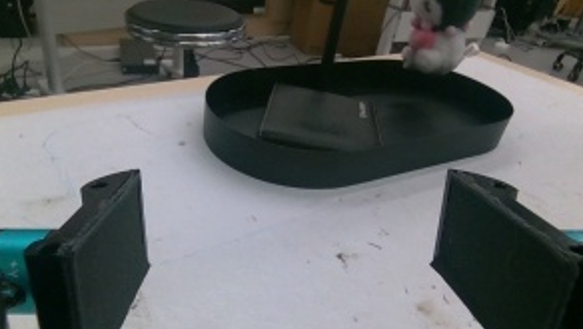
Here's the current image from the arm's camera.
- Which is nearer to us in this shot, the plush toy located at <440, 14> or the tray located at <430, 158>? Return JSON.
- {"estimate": "tray"}
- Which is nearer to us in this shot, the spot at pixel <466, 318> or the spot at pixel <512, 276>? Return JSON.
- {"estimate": "spot at pixel <512, 276>"}
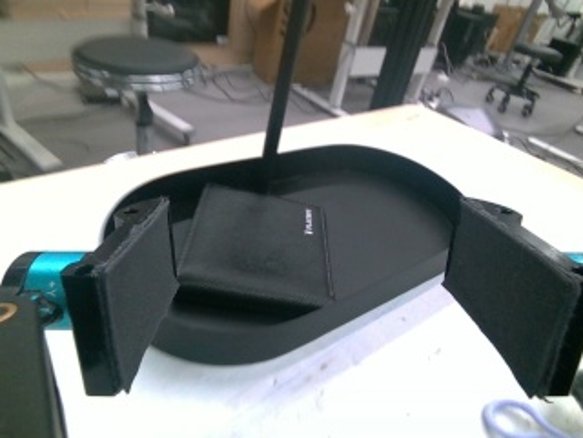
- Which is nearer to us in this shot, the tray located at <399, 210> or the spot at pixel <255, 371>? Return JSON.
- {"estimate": "spot at pixel <255, 371>"}
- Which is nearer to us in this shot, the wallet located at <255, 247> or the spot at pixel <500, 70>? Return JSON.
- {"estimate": "wallet located at <255, 247>"}
